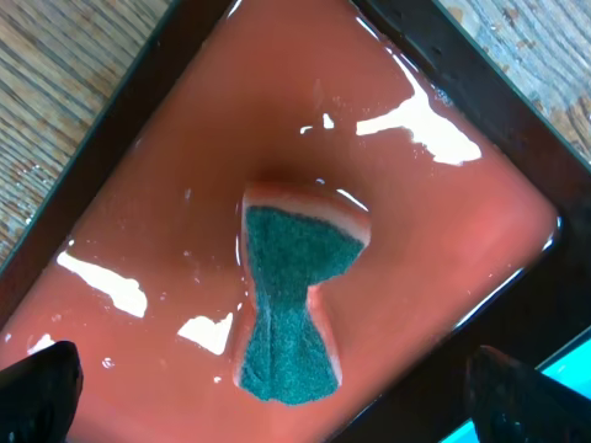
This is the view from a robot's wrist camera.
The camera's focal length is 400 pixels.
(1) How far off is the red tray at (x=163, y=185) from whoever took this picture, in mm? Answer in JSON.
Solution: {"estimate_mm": 166}
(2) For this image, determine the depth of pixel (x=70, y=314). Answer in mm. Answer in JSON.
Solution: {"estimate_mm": 184}
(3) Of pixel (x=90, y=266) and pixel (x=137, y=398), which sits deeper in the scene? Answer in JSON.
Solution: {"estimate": "pixel (x=137, y=398)"}
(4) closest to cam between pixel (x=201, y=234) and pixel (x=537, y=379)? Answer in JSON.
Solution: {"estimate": "pixel (x=537, y=379)"}
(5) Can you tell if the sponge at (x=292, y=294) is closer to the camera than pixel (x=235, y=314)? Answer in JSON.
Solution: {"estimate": true}
